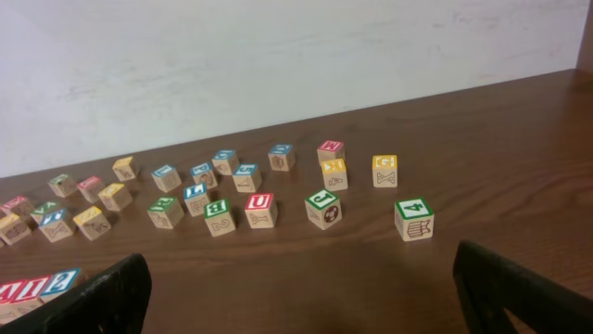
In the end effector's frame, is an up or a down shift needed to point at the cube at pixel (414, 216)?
down
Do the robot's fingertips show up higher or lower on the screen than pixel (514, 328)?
higher
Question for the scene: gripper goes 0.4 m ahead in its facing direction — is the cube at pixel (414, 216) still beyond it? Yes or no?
no
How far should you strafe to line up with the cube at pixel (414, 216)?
right by 11.8 cm
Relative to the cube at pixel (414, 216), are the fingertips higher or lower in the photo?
lower
